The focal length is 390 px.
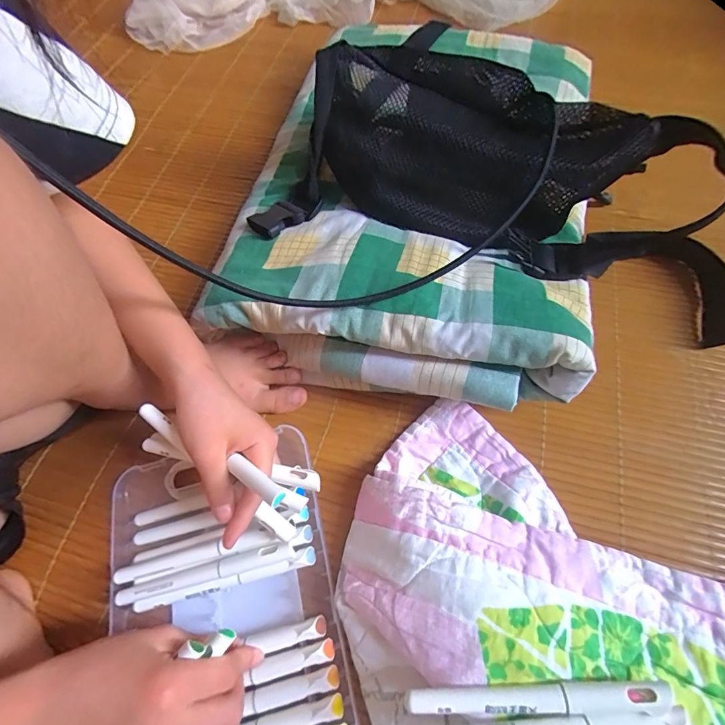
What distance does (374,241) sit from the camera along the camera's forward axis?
337 mm

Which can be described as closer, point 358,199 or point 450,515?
point 450,515

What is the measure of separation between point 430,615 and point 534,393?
169 mm

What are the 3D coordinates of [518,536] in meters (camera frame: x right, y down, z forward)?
(0.102, 0.113, 0.256)

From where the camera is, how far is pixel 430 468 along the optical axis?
0.310 metres

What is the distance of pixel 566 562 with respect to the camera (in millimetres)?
245

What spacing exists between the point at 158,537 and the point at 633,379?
0.419 m

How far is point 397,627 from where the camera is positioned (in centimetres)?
23.7

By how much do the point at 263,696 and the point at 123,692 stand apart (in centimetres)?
8.9

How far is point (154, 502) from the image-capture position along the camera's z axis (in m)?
0.329

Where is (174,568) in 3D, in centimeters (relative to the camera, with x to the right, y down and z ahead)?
(-13.4, 14.7, 28.8)

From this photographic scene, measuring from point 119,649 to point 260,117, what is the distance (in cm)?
58.6

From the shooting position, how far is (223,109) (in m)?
0.555

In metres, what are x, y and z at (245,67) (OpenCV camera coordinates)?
(-0.184, -0.464, 0.599)

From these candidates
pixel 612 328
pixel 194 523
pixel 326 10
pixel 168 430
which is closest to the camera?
pixel 168 430

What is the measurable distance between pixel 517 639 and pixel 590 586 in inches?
2.38

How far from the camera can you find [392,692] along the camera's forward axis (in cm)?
24.7

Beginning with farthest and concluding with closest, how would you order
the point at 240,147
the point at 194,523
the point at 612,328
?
1. the point at 240,147
2. the point at 612,328
3. the point at 194,523

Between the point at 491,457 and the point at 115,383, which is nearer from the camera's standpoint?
the point at 115,383

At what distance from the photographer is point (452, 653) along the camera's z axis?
0.222 meters

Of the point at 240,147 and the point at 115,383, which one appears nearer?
the point at 115,383

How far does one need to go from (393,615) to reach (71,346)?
0.227m

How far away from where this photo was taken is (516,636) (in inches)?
8.61
